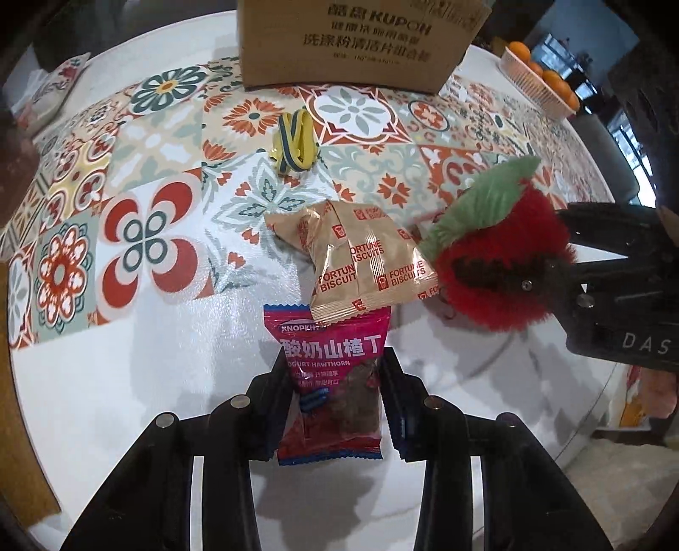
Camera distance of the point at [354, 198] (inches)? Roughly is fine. Around 7 inches
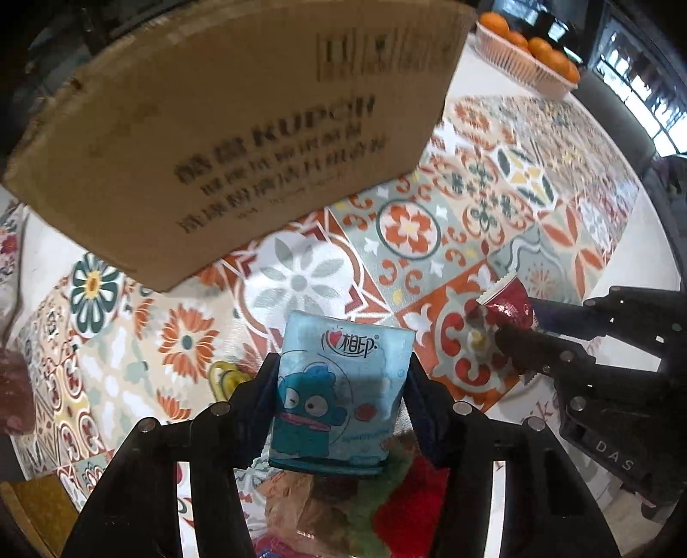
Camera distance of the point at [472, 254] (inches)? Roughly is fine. Around 7 inches
